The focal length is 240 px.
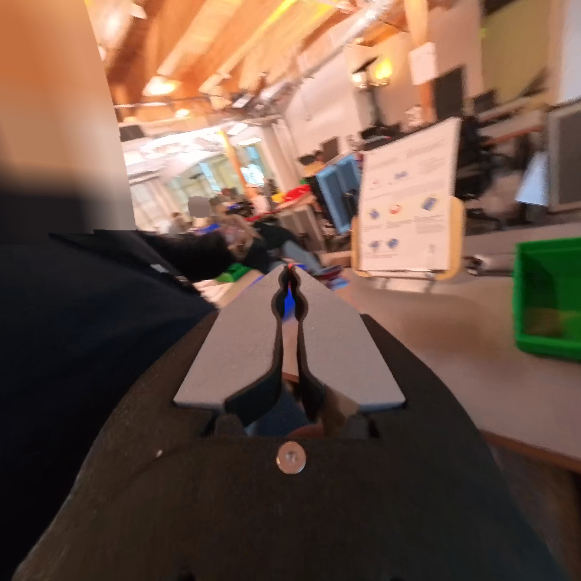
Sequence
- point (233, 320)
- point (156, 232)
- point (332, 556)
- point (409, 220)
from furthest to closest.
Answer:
point (409, 220) → point (156, 232) → point (233, 320) → point (332, 556)

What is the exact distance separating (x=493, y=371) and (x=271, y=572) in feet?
1.95

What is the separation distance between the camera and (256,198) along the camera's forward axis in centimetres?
363.2

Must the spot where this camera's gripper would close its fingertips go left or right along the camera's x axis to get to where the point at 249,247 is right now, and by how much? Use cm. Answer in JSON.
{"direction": "left", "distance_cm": 5.4}

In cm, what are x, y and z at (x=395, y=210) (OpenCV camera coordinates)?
(34.1, -25.9, 79.3)

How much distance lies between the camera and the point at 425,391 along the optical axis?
0.07 meters

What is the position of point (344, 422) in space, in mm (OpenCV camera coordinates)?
(15, 36, 67)

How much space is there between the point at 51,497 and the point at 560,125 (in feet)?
4.11

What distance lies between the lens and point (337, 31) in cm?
435.0

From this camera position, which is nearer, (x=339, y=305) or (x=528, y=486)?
(x=339, y=305)

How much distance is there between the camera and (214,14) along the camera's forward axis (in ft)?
11.71

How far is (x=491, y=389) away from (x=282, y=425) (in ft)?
1.28

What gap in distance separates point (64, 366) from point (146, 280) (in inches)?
5.05

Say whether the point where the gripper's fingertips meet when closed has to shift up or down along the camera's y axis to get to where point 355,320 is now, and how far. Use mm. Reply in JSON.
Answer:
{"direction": "down", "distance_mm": 25}

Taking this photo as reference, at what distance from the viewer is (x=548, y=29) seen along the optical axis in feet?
15.80

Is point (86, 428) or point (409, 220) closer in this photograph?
point (86, 428)

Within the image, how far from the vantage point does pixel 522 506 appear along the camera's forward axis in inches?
32.16

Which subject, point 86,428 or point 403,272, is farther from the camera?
point 403,272

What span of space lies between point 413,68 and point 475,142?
319.3 cm

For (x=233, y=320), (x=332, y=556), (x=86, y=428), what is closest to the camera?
(x=332, y=556)

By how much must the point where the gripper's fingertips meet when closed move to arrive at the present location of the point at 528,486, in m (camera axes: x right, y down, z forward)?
(0.831, 0.696, 0.697)

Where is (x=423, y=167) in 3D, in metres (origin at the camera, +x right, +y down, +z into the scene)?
(0.404, -0.374, 0.739)

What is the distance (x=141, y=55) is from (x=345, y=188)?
4638 mm

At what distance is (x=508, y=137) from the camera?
1862mm

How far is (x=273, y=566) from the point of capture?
3.7cm

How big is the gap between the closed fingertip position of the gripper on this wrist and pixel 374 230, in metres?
0.78

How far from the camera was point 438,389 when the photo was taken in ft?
0.22
